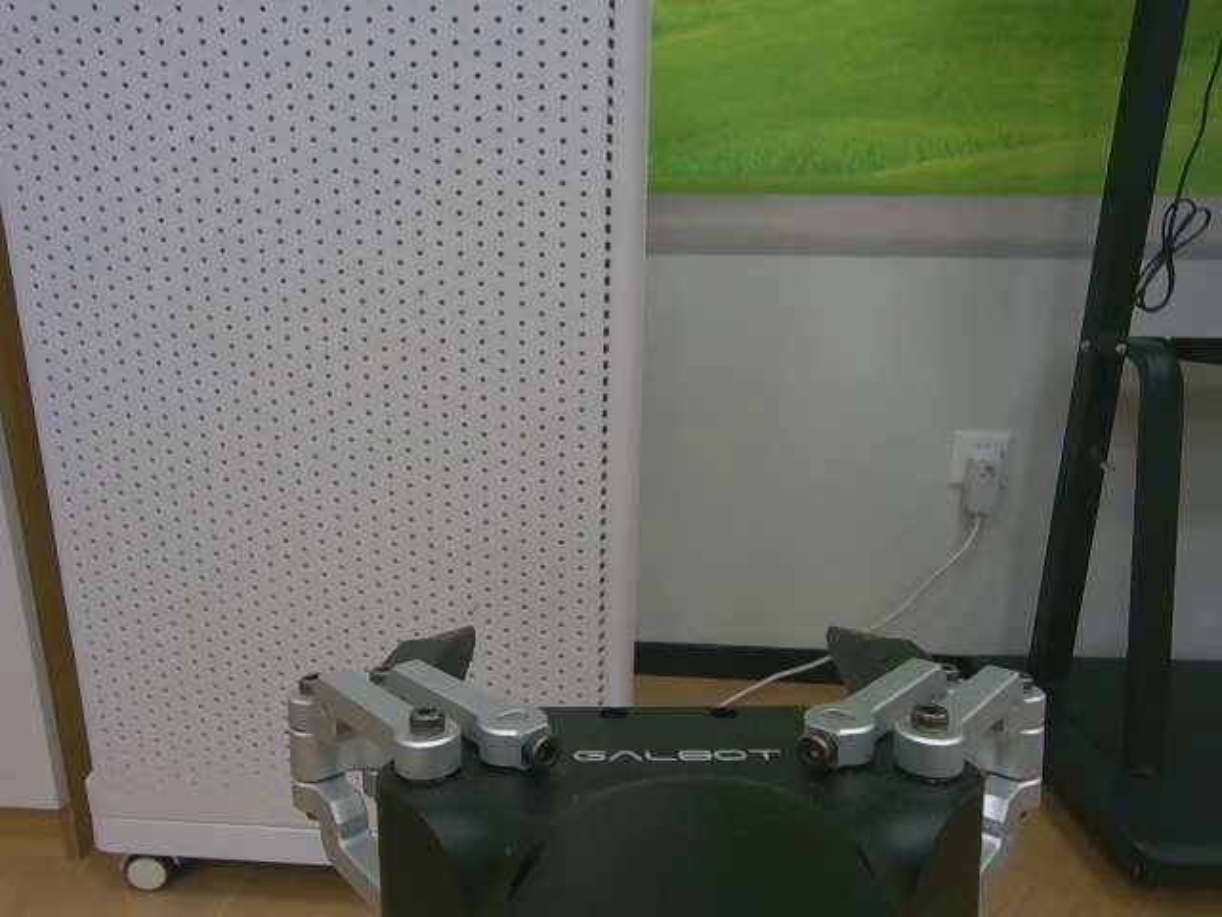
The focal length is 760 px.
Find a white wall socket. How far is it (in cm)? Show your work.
Location: (974, 444)
Opposite edges: (951, 457), (1005, 457)
Span in pixels = 1005 - 951 = 54 px
Real span ≈ 7.9 cm
Depth = focal length * real span / span in pixels = 760 * 7.9 / 54 = 111.2 cm
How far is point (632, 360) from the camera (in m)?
0.647
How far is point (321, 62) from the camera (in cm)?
59.3
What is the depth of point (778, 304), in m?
1.126
